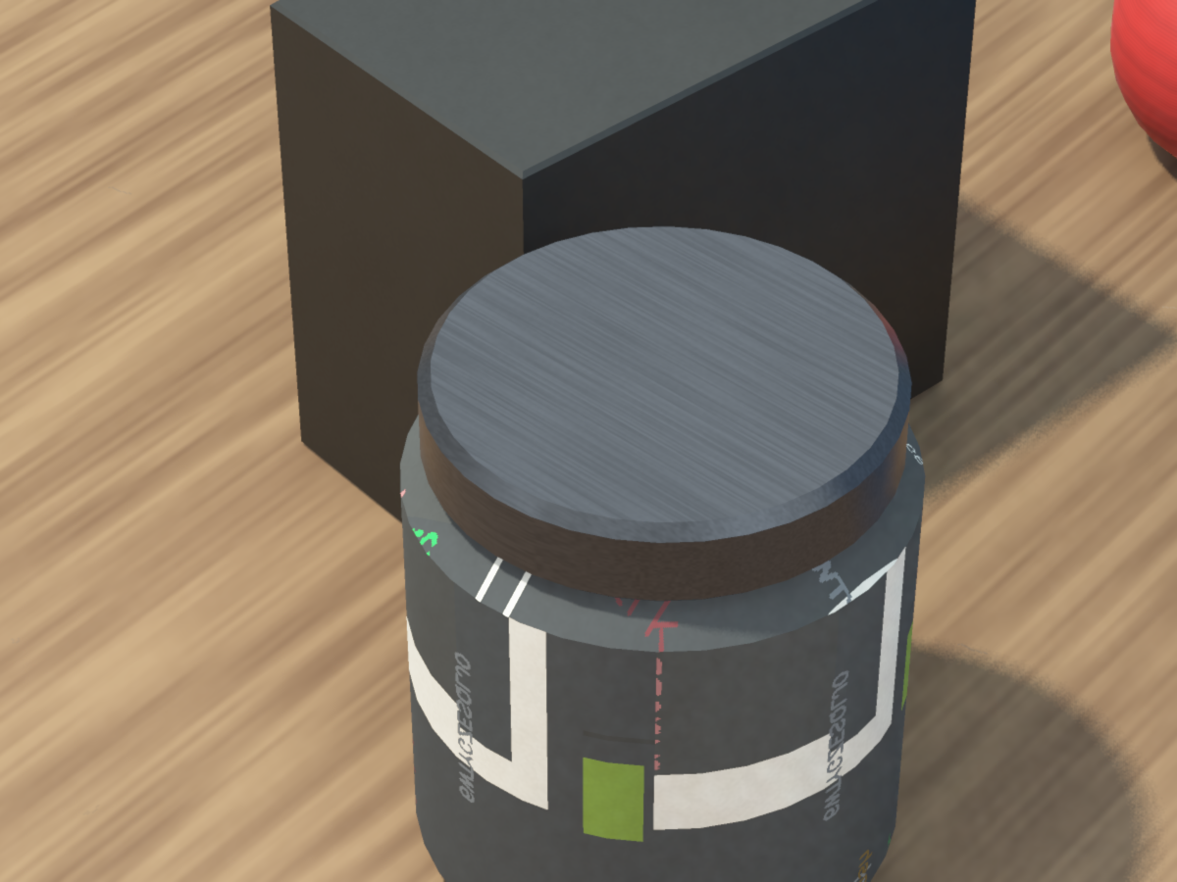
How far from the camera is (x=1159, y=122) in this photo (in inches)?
26.51

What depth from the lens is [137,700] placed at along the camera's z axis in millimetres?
577

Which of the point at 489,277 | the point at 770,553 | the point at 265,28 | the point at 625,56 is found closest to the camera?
the point at 770,553

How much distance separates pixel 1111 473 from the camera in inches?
24.48

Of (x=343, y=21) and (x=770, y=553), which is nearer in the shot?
(x=770, y=553)

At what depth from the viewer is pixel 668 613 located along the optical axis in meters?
0.478

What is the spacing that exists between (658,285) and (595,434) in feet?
0.119

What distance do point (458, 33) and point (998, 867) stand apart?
163 mm

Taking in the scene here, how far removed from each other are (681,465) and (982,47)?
0.276m

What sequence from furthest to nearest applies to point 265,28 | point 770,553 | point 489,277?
point 265,28, point 489,277, point 770,553

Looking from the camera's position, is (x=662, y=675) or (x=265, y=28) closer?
(x=662, y=675)

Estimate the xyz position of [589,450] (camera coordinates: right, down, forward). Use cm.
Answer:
(0.0, 0.1, 48.0)

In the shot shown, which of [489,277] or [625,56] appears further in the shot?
[625,56]

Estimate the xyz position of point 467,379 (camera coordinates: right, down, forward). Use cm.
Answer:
(-1.8, -0.9, 49.2)

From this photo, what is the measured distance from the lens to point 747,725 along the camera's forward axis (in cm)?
49.0

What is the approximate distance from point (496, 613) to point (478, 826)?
0.048 meters

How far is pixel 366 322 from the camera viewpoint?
1.928 ft

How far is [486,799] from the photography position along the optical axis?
1.680 ft

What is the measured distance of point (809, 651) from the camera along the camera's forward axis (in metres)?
0.486

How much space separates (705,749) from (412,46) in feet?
0.443

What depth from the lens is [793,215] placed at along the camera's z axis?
22.88 inches

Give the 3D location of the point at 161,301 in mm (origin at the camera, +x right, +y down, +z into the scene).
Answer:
(-84, -27, 661)

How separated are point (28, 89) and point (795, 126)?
21.5 centimetres
